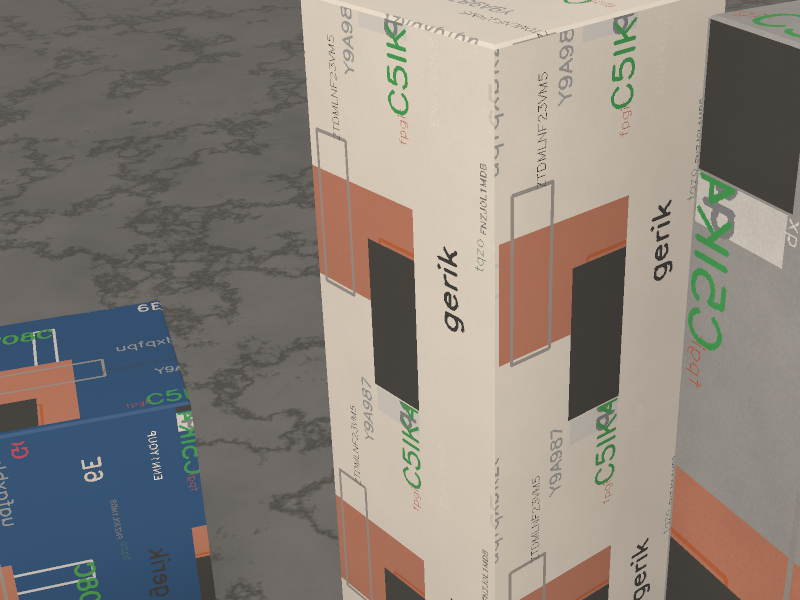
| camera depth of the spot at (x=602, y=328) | 307 millimeters. |
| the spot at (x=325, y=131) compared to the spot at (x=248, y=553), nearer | The spot at (x=325, y=131). |
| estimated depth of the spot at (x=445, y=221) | 284 millimeters. |
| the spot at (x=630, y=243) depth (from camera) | 303 millimeters. |
